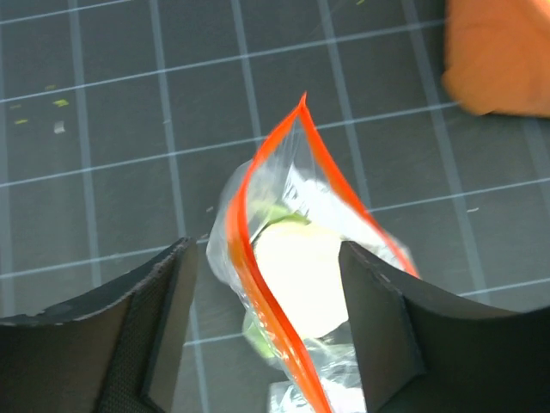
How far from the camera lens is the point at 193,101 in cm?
40.6

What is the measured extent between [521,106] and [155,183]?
0.405m

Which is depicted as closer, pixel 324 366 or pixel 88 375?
pixel 88 375

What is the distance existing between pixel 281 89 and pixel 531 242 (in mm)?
333

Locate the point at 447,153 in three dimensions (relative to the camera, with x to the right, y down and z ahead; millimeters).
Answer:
(198, -63, 388)

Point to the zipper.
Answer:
(259, 285)

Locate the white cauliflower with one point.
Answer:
(301, 275)

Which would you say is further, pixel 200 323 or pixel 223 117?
pixel 223 117

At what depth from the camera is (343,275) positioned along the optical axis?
14.3cm

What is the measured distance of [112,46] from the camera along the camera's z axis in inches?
16.55

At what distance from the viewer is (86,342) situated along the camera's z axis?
0.061 m

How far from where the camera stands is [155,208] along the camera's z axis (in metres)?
0.389

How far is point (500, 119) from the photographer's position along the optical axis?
0.391m

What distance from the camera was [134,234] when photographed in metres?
0.386

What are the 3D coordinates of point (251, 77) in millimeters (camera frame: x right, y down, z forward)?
(-30, -158, 408)

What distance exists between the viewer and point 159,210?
0.389 metres

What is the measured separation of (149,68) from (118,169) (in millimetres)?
132

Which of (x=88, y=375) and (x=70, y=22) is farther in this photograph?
(x=70, y=22)

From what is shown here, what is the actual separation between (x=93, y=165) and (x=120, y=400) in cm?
38.3
